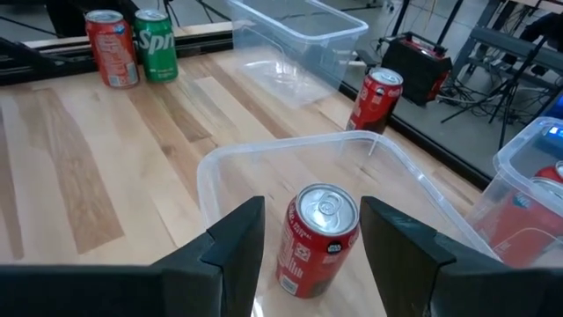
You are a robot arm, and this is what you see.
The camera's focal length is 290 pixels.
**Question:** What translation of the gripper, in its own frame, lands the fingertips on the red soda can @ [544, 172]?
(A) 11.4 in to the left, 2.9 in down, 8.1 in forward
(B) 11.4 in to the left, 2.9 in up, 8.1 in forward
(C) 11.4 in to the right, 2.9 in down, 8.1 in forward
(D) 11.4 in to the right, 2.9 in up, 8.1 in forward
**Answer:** C

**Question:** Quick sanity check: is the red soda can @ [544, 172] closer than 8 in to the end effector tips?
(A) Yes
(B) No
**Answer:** B

